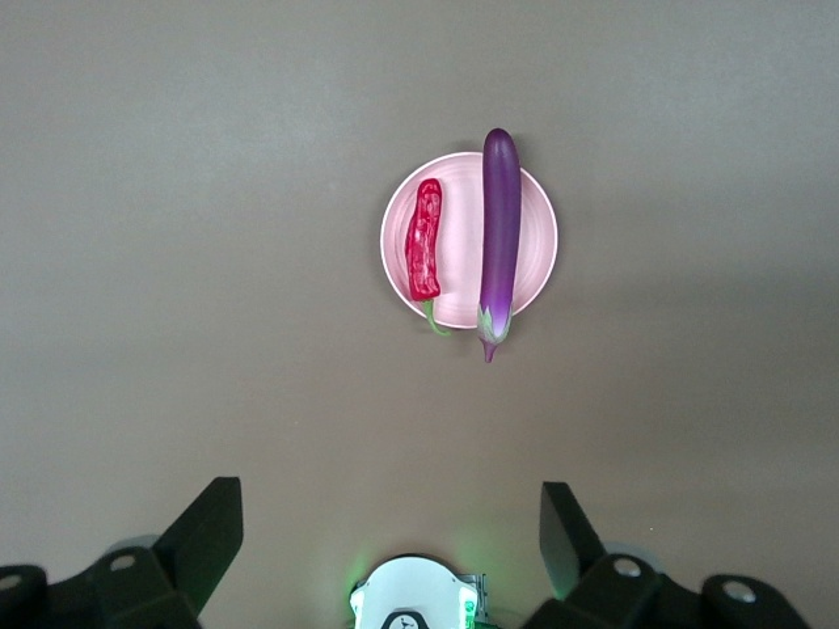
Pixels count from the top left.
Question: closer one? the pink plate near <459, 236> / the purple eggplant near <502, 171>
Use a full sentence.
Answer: Between the pink plate near <459, 236> and the purple eggplant near <502, 171>, the one closer to the camera is the purple eggplant.

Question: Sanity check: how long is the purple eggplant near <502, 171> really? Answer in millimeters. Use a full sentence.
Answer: At full length, the purple eggplant near <502, 171> measures close to 230 mm.

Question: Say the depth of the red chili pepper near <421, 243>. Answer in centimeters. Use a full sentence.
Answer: The distance between the lens and the red chili pepper near <421, 243> is 56 cm.

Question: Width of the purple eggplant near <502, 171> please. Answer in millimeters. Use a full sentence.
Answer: To fit around the purple eggplant near <502, 171>, the fingers should spread 37 mm.

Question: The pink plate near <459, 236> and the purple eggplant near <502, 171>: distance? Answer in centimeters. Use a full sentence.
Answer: The distance separating the pink plate near <459, 236> and the purple eggplant near <502, 171> is roughly 10 cm.

